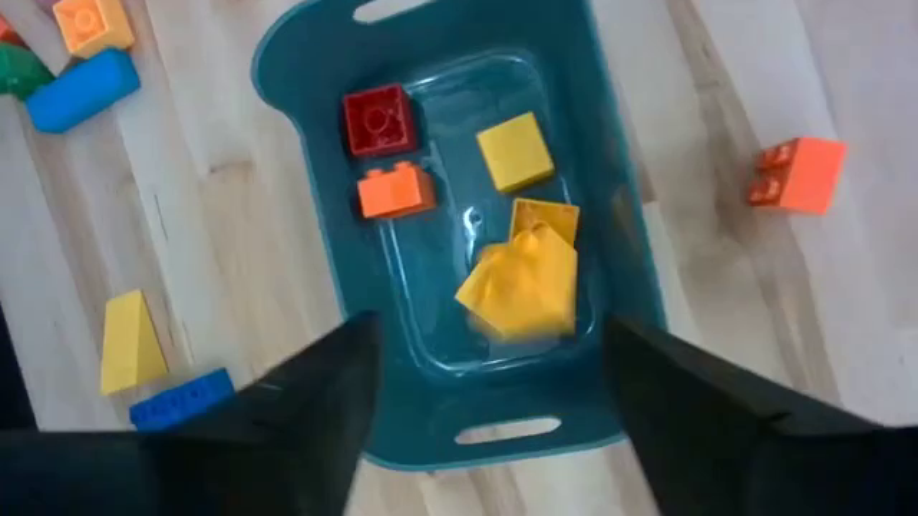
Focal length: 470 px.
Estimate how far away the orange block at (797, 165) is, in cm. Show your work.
Actual size ≈ 3.2 cm
Opposite edges: (791, 211), (802, 138)
Size in pixels = √((802 − 791)² + (211 − 138)²) = 74 px
Distance = focal length × actual size ÷ size in pixels = 470 × 3.2 ÷ 74 = 20.3 cm
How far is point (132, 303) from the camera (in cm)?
31.3
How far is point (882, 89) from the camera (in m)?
0.223
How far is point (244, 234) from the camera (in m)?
0.297
